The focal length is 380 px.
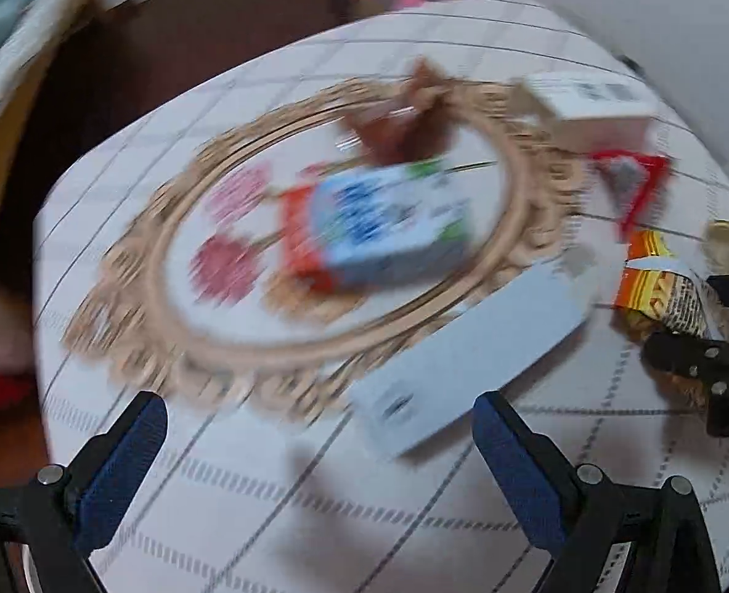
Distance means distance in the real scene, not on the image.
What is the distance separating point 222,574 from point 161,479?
6.2 cm

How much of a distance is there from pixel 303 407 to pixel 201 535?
91 millimetres

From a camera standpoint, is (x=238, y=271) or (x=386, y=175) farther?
(x=238, y=271)

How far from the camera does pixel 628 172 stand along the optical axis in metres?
0.207

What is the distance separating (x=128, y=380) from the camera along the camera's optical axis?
18.6 centimetres

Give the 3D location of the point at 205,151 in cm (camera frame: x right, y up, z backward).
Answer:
(-11.5, 10.7, -24.4)

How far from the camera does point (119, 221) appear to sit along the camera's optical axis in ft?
0.756

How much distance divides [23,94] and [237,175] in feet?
2.999

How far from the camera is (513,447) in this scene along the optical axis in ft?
0.281

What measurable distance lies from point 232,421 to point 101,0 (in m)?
2.451

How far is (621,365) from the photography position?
166 millimetres

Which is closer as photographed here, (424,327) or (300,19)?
(424,327)

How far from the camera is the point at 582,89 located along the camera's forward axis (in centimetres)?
19.4

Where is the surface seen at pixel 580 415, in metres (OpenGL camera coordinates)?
(0.110, -0.059, -0.161)

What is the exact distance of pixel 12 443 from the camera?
57.7 centimetres

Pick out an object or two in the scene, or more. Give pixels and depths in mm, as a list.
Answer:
- flat white box (469, 359): 149 mm
- blue-and-white carton (389, 230): 172 mm

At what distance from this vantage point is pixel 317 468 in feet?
0.540
